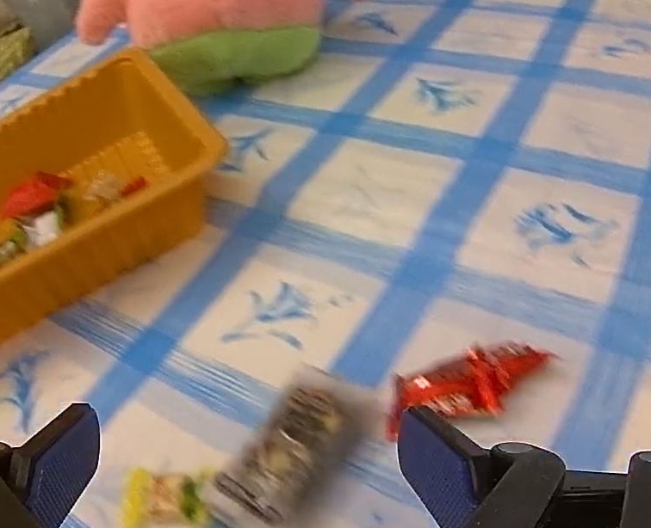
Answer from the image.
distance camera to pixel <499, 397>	28.1 cm
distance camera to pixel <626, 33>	48.9 cm
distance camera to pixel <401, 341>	32.8 cm
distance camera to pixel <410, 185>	40.6 cm
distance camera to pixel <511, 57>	49.3 cm
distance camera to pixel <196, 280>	39.3 cm
